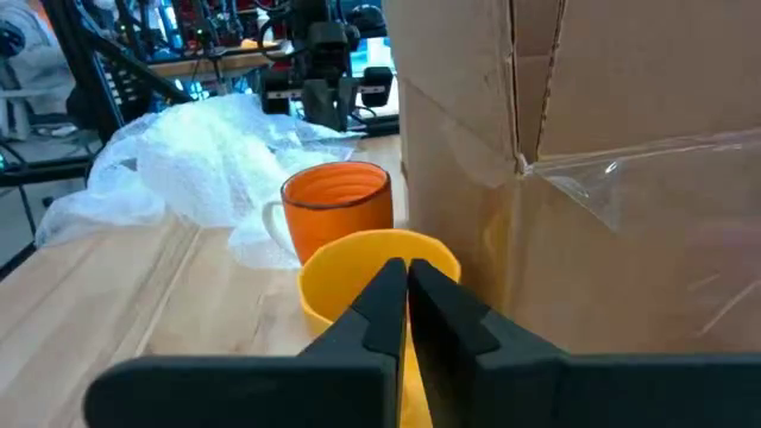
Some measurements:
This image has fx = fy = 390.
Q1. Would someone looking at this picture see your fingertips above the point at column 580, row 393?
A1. yes

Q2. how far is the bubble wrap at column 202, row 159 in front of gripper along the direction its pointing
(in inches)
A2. 14.4

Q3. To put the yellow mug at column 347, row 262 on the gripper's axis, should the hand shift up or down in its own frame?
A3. down

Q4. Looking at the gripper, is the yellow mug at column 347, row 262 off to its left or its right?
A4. left

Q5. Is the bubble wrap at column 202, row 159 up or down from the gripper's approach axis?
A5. down

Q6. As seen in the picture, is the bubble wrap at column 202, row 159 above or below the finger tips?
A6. above

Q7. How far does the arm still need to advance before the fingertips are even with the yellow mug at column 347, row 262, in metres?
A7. 0.121

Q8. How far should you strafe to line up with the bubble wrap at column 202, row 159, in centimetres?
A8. 22.9 to the left

